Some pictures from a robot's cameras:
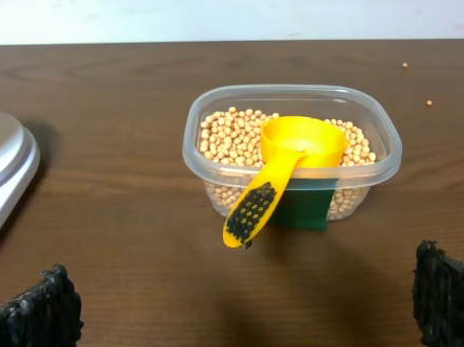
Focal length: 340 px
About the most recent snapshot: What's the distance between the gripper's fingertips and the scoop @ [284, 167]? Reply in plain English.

Distance is 133 millimeters.

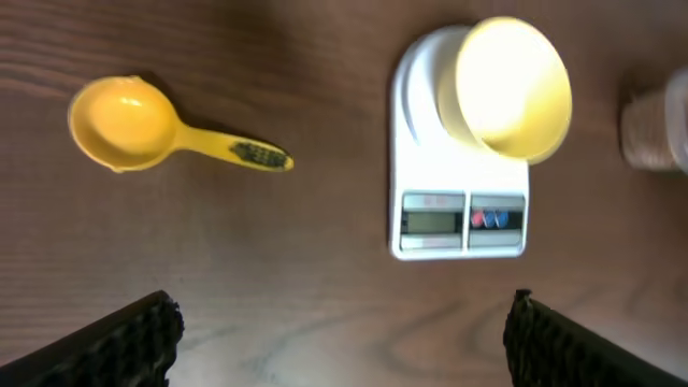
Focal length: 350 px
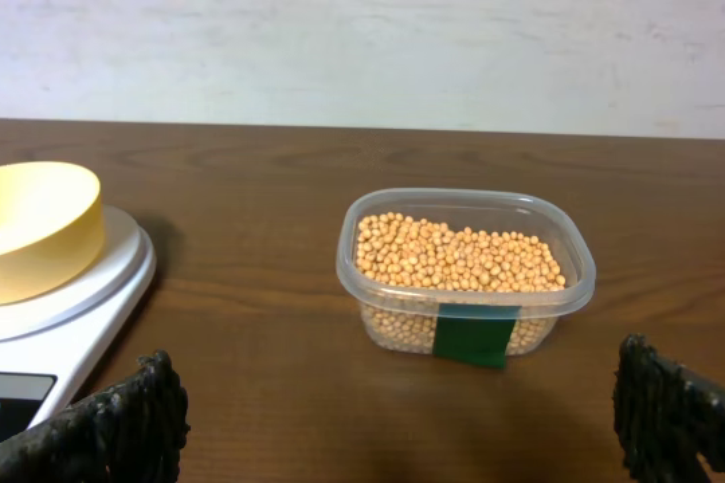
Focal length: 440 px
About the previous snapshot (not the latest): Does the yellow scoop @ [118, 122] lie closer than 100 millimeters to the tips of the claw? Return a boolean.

false

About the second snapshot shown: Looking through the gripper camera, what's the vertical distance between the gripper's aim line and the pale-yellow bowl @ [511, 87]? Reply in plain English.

You need 17 millimeters up.

